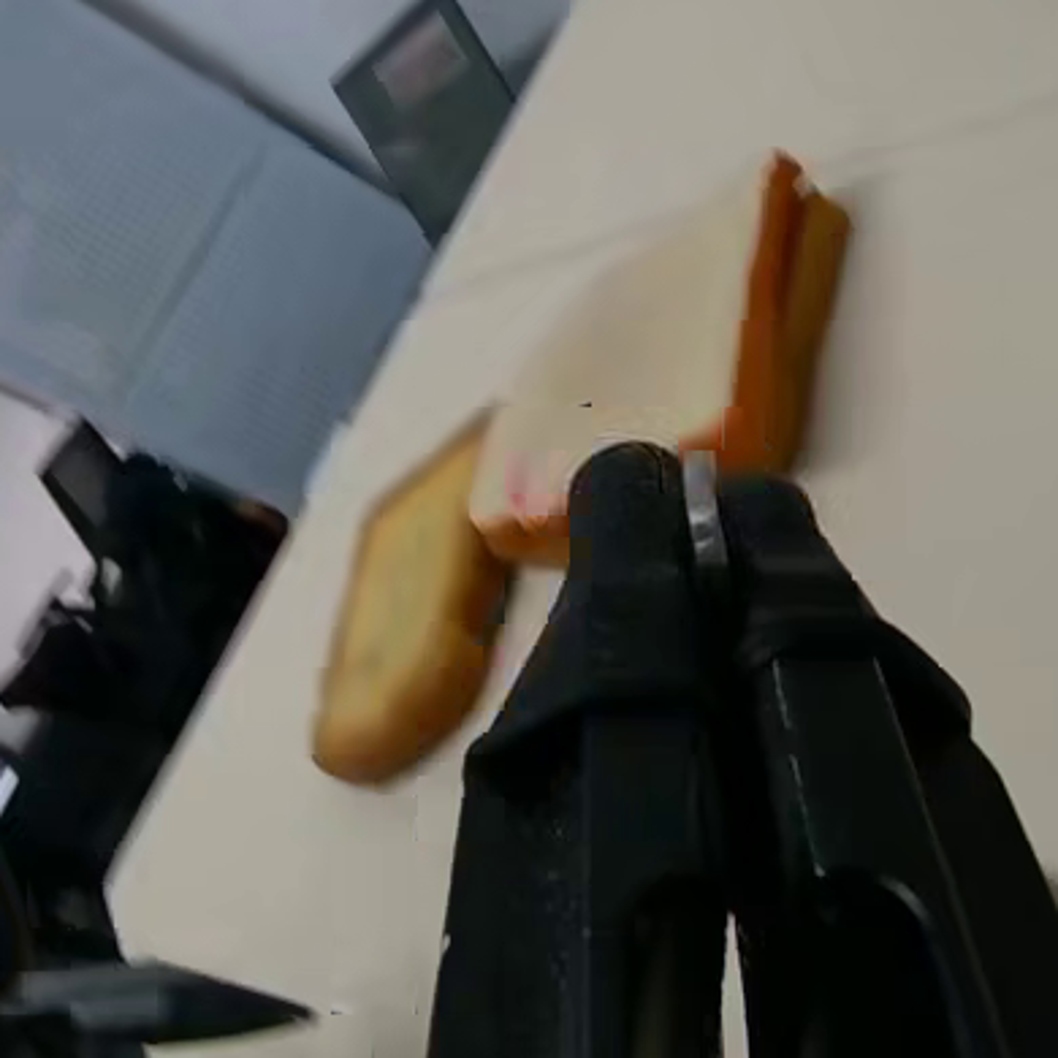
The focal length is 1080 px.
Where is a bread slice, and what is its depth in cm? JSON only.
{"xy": [419, 614], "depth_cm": 38.0}
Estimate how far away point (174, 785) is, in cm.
57.7
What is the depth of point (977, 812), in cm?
6.3
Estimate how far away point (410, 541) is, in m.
0.42
